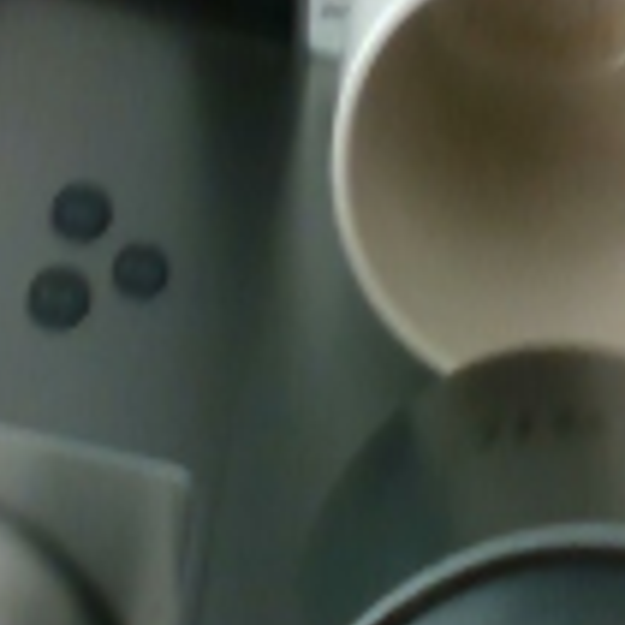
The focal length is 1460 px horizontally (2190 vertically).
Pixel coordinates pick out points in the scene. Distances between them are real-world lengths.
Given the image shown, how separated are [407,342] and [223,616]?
63mm

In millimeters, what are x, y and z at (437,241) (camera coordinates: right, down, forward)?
(31, -12, 367)

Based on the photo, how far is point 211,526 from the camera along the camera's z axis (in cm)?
34.8

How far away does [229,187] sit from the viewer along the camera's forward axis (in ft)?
1.325

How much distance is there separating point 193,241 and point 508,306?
87 mm

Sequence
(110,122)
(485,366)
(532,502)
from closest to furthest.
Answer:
1. (532,502)
2. (485,366)
3. (110,122)

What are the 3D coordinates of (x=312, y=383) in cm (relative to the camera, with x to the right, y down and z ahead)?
(0.0, 1.2, 36.9)

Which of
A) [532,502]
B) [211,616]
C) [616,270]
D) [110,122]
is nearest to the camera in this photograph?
[532,502]

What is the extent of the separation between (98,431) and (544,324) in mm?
111

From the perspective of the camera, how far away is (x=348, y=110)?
321mm

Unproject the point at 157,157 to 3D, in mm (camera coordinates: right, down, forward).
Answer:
(-43, -28, 408)

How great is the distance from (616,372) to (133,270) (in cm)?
18.6

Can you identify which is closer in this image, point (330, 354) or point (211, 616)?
point (211, 616)

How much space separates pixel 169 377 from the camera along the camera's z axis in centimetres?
36.9

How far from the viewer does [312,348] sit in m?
0.375

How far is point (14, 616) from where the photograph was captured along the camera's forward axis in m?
0.369

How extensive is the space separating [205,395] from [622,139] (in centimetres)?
11.8

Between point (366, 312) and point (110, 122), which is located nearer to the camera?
point (366, 312)

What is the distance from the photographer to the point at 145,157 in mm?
408

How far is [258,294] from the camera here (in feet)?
1.260

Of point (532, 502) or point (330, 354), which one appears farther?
point (330, 354)

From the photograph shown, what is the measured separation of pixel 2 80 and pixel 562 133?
15.8 centimetres

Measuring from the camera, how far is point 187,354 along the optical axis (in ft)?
1.223
